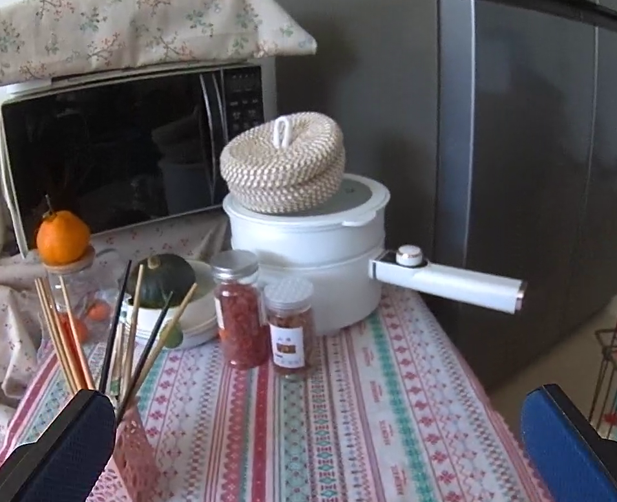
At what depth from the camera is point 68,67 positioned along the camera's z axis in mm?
606

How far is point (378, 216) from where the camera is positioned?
0.653 m

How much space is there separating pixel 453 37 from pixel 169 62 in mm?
452

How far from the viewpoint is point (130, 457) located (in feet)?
1.280

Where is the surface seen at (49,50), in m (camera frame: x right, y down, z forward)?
(-0.380, -0.289, 0.578)

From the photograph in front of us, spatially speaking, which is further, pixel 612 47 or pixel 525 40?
pixel 612 47

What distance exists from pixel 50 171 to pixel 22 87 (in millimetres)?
143

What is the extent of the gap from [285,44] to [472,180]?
0.379 metres

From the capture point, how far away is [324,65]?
0.938m

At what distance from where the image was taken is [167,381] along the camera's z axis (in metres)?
0.590

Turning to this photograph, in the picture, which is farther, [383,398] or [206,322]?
[206,322]

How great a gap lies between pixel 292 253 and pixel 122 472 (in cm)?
34.3

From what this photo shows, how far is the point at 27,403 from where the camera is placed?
1.733 ft

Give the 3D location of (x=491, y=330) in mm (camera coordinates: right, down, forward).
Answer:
(355, 156, 870)

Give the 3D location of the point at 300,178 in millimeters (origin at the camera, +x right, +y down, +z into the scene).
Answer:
(-10, -89, 583)

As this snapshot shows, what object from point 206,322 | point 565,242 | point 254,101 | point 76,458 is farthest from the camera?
point 565,242

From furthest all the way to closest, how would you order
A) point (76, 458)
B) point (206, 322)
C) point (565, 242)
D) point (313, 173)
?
point (565, 242), point (206, 322), point (313, 173), point (76, 458)

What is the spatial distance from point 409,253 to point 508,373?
53.6 cm

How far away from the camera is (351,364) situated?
61.7 centimetres

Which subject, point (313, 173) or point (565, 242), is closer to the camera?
point (313, 173)

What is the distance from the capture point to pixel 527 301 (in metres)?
0.919

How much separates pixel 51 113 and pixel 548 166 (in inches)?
34.49

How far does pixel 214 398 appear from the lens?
0.561m
